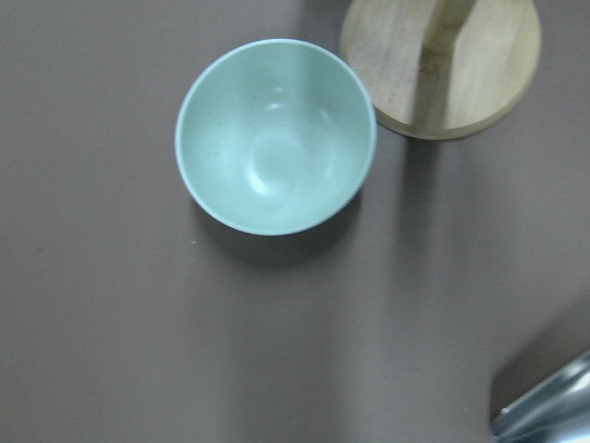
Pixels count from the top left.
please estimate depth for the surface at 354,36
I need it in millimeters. About 332 mm.
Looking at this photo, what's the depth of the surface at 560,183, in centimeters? 31.2 cm from the camera.
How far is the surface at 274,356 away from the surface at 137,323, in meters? The distance is about 0.112 m.
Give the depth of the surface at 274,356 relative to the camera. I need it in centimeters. I'd estimate 32.3 cm.
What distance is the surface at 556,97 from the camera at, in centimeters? About 31.8 cm.
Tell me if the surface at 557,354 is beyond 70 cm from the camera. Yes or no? No.
